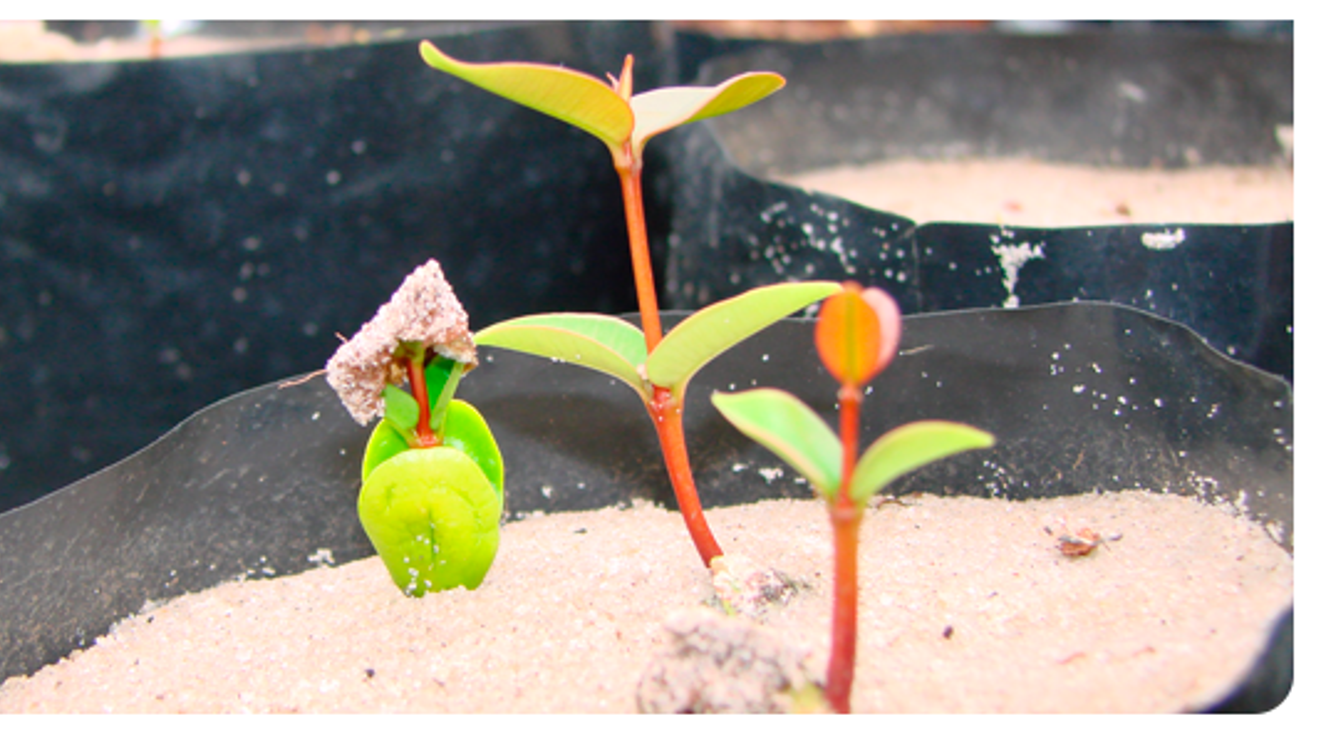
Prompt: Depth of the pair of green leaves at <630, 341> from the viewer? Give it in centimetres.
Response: About 15.5 cm

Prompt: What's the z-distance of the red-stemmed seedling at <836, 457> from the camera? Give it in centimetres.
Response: About 12.2 cm

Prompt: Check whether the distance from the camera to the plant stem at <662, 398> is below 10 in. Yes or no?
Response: Yes

